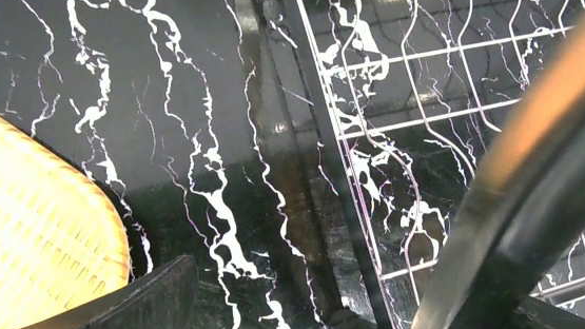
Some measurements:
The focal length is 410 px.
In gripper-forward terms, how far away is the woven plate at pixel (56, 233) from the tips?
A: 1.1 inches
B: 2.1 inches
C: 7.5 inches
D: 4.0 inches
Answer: B
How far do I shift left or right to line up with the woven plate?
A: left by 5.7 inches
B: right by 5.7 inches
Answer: A
